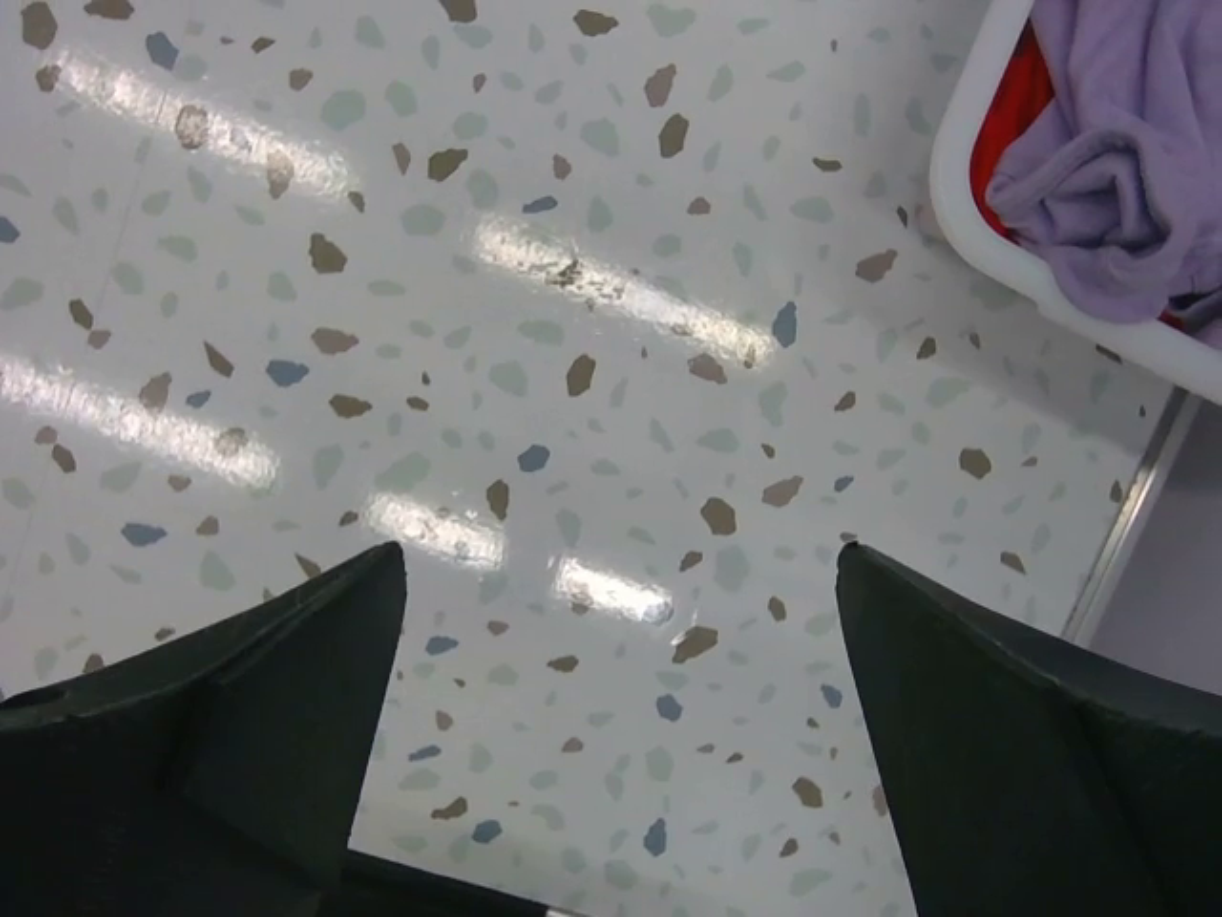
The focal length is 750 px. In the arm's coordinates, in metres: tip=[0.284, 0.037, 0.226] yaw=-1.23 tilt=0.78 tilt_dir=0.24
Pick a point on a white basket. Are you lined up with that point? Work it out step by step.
White basket: pixel (1159, 348)
Spot straight below the gripper: (579, 463)
Gap right in the image ≈ 0.210 m
Gap up in the image ≈ 0.052 m
Image right, in the arm's axes = (cos(yaw), sin(yaw)) = (cos(-1.23), sin(-1.23)) = (0.334, -0.942)
Image up, in the arm's axes = (-sin(yaw), cos(yaw)) = (0.942, 0.334)
Move = gap right * image right + gap up * image up = 0.210 * (0.334, -0.942) + 0.052 * (0.942, 0.334) = (0.119, -0.180) m
New position = tip + move = (0.284, 0.037) + (0.119, -0.180) = (0.403, -0.143) m
Length of the move = sqrt(0.119^2 + (-0.180)^2) = 0.216 m
Lined up (within 0.02 m)? 0.216 >= 0.02, so no
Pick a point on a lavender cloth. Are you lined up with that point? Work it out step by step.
Lavender cloth: pixel (1110, 190)
Spot straight below the gripper: (579, 463)
Gap right in the image ≈ 0.188 m
Gap up in the image ≈ 0.108 m
Image right, in the arm's axes = (cos(yaw), sin(yaw)) = (cos(-1.23), sin(-1.23)) = (0.334, -0.942)
Image up, in the arm's axes = (-sin(yaw), cos(yaw)) = (0.942, 0.334)
Move = gap right * image right + gap up * image up = 0.188 * (0.334, -0.942) + 0.108 * (0.942, 0.334) = (0.165, -0.141) m
New position = tip + move = (0.284, 0.037) + (0.165, -0.141) = (0.449, -0.104) m
Length of the move = sqrt(0.165^2 + (-0.141)^2) = 0.217 m
Lined up (within 0.02 m)? 0.217 >= 0.02, so no
